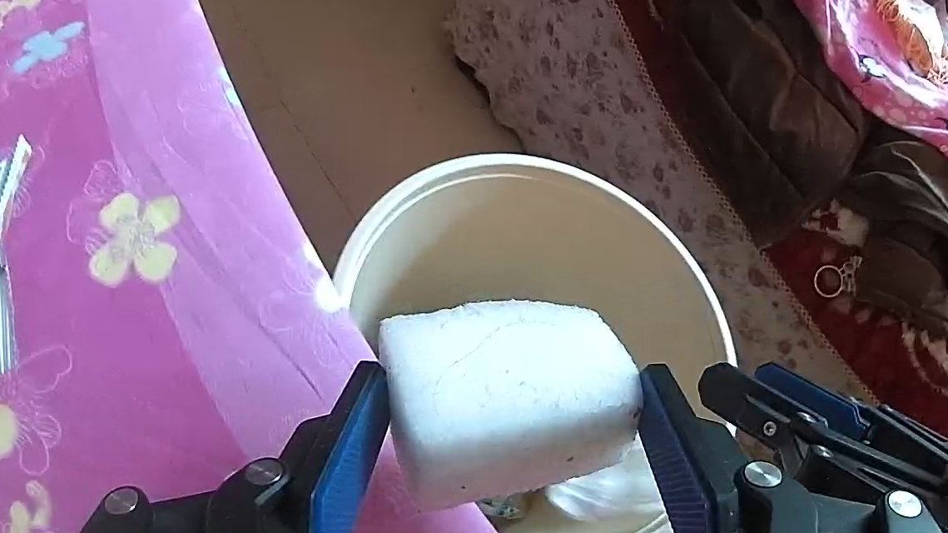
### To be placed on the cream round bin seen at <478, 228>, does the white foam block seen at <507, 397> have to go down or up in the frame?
up

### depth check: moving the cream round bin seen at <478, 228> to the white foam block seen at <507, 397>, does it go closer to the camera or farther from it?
closer

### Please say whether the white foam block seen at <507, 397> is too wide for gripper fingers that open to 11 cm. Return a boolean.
false

